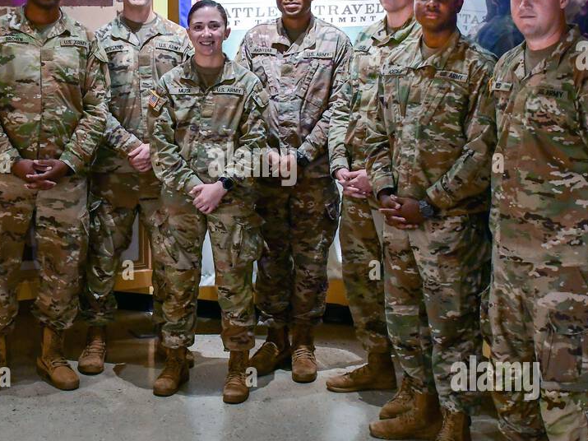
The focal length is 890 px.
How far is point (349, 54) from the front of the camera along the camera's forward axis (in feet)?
14.2

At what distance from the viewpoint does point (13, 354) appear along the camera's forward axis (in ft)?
15.6

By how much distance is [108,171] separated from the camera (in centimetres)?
449

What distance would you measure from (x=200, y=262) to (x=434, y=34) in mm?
1484

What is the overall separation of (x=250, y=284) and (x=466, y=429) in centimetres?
118

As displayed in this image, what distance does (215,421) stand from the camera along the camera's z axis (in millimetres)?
3968

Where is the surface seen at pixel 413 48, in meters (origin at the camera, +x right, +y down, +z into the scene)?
(0.48, -0.69, 3.60)

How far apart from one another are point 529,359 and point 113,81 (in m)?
2.46

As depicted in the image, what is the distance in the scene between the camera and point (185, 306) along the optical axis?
418 cm

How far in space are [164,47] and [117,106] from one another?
39cm

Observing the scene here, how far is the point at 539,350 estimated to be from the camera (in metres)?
3.02

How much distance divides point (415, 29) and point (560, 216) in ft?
4.30

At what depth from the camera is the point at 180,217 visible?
4.04 meters

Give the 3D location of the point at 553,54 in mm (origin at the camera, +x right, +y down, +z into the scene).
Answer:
(861, -550, 2988)

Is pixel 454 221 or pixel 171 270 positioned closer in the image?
pixel 454 221

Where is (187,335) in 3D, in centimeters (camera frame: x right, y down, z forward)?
(-51, 55, 425)

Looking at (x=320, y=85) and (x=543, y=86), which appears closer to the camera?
(x=543, y=86)

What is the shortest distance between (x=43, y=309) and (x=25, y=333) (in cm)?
90

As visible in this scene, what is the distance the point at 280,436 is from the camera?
12.6 ft

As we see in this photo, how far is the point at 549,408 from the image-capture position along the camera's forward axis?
9.85 ft

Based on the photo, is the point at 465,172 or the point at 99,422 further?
the point at 99,422
